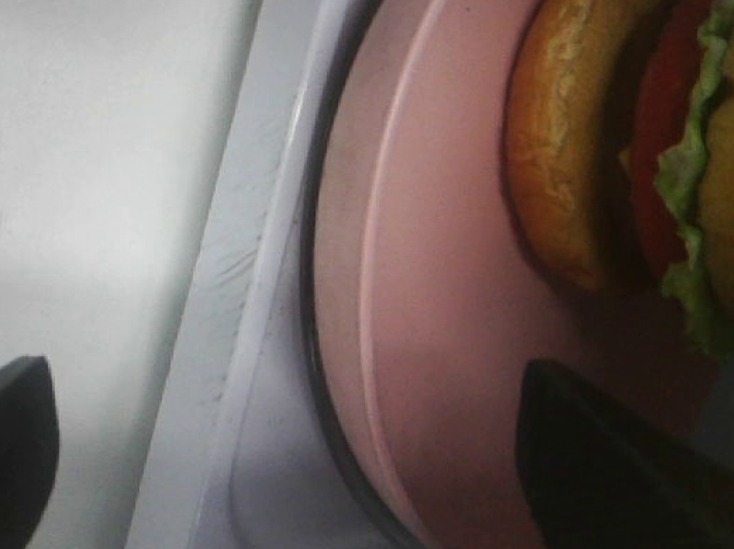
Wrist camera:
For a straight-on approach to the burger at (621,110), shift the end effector 101mm to the right and 29mm up.
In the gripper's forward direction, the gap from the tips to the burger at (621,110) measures 105mm.
